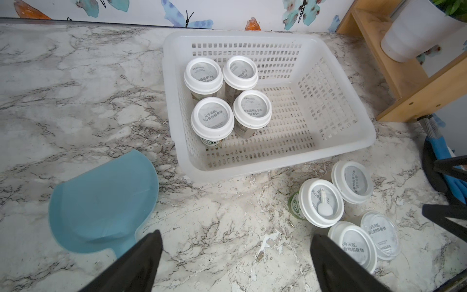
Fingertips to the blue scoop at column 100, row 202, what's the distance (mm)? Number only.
271
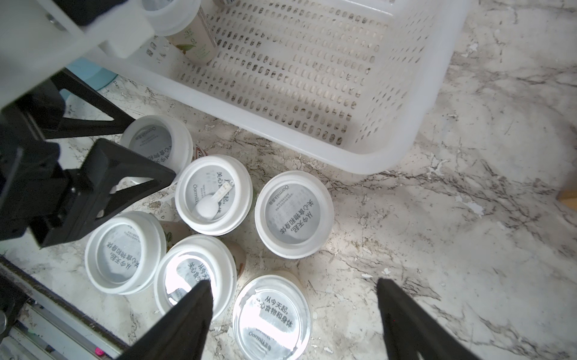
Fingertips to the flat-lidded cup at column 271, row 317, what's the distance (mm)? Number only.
105
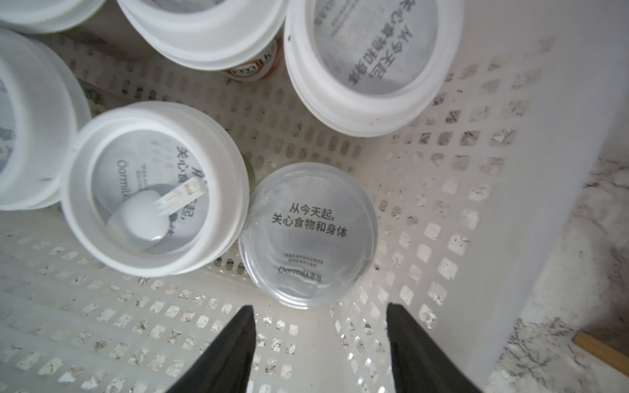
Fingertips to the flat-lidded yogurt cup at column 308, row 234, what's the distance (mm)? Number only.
35
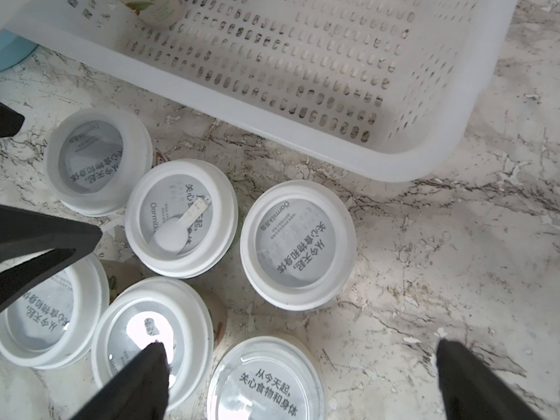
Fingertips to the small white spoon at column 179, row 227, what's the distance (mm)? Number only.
136
